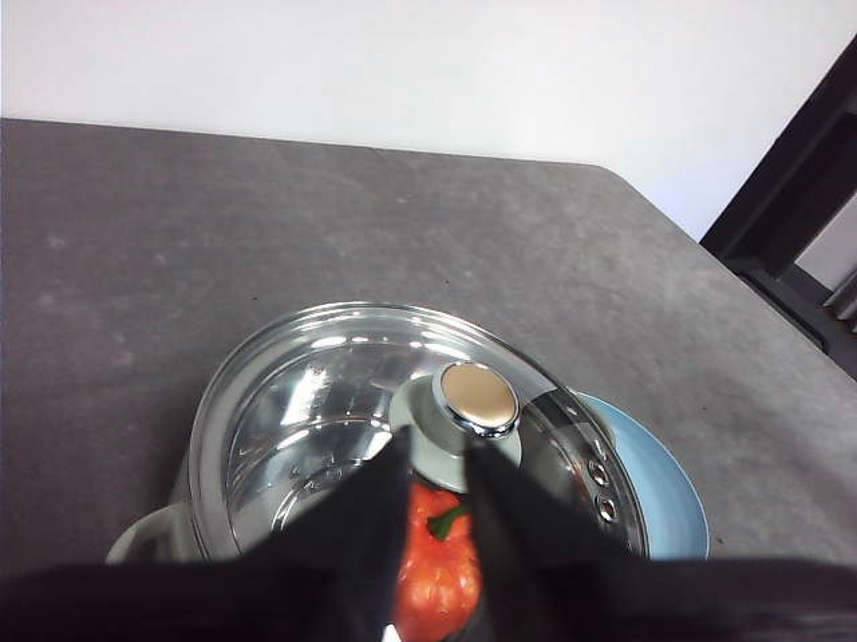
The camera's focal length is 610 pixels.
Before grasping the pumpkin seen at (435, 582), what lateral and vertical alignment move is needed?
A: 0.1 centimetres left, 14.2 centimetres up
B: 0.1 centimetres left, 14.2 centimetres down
B
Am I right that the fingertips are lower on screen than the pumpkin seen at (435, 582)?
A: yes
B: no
B
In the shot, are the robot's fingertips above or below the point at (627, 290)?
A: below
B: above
A
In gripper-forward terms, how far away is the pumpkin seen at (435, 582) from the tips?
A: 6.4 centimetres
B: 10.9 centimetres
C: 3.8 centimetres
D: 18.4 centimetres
B
